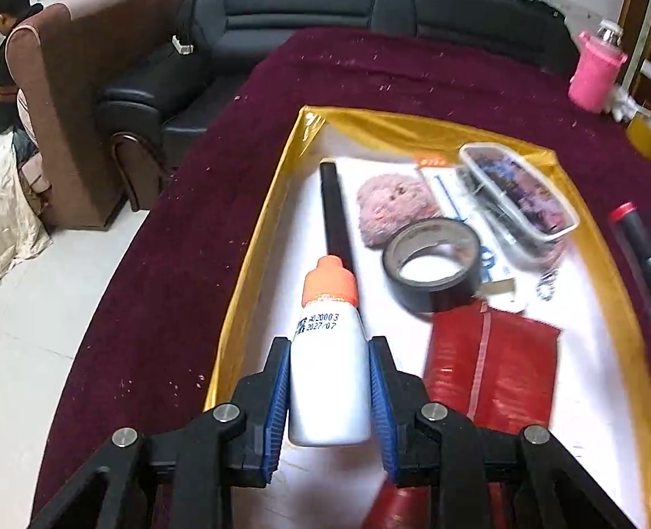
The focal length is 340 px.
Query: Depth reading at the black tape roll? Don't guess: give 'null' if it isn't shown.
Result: roughly 20.0 cm
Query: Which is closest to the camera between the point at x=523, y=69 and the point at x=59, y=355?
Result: the point at x=523, y=69
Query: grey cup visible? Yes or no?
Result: no
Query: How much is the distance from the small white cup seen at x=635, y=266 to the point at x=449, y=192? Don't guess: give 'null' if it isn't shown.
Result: null
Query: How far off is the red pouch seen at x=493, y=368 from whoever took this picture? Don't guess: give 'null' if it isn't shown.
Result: roughly 14.3 cm
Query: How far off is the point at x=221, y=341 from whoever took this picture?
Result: roughly 12.7 cm
